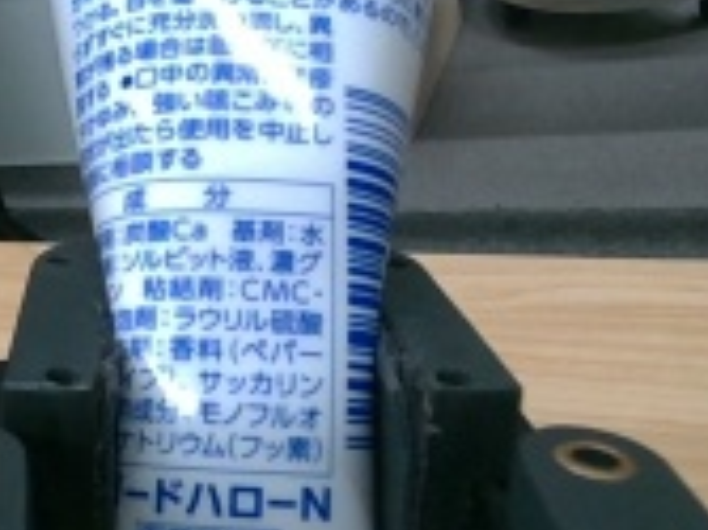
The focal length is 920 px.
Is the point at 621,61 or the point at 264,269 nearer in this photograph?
the point at 264,269

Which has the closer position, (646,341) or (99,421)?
(99,421)

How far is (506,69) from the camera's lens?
5.631 feet

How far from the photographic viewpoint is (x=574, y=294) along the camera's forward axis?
0.369 m

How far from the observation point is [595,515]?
0.070 m

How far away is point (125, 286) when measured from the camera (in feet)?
0.277

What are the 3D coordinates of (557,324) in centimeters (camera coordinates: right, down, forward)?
(7.1, 2.1, 35.8)

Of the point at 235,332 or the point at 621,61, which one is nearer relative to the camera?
the point at 235,332

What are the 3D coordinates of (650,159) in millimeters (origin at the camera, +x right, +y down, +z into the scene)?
(404, -150, 1421)

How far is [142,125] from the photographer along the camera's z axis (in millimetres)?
85

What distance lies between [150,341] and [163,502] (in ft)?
0.047

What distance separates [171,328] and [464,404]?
0.085ft

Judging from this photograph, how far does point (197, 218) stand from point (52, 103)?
1542 mm

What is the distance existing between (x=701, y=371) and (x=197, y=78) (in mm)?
279

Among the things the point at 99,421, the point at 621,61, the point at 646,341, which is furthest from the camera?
the point at 621,61

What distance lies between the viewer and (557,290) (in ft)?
1.219

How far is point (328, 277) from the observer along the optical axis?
0.086 meters

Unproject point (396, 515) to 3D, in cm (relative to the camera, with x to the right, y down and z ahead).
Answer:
(0.3, 2.2, 8.3)

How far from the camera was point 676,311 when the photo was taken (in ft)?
1.157

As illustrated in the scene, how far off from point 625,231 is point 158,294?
1278mm

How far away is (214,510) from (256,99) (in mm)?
37

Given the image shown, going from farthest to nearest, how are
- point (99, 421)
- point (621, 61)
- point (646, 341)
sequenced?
point (621, 61)
point (646, 341)
point (99, 421)

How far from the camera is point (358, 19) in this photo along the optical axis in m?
0.088
